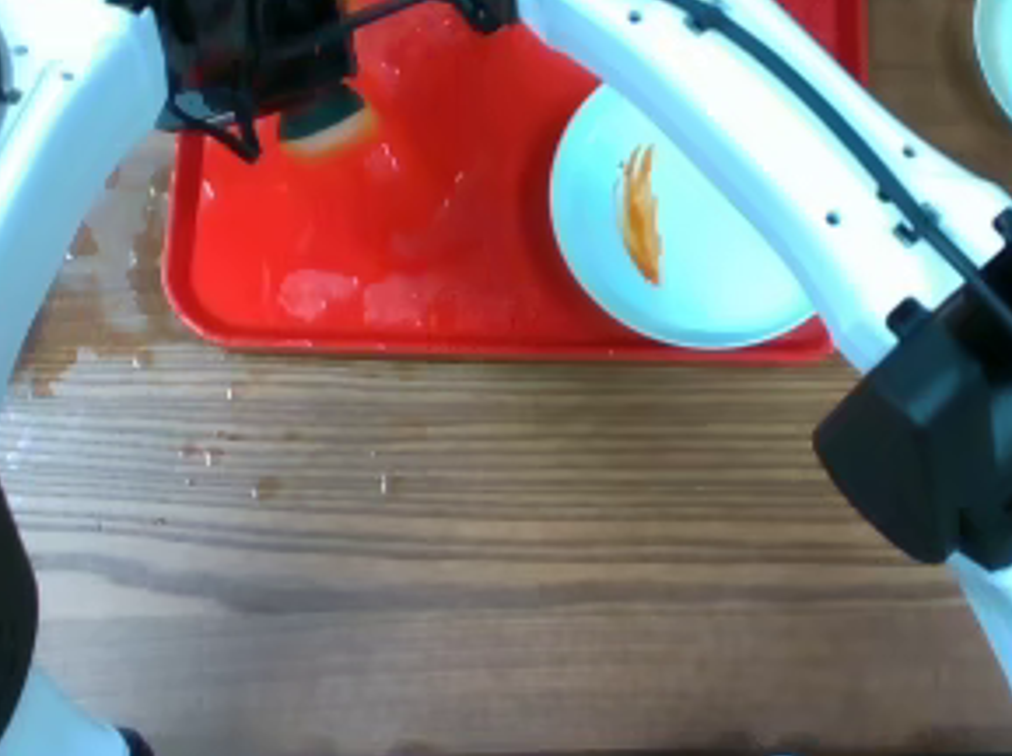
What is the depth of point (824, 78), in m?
0.513
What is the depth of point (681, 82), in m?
0.516
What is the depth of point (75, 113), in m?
0.522
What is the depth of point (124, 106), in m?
0.554
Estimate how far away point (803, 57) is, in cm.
51.5
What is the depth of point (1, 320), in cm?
48.5
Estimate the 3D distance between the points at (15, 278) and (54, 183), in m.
0.036
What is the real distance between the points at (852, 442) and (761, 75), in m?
0.129
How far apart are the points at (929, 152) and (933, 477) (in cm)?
10.2
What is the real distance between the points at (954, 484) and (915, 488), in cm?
1.4
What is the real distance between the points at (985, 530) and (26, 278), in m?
0.327
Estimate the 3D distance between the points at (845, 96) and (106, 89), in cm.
24.5
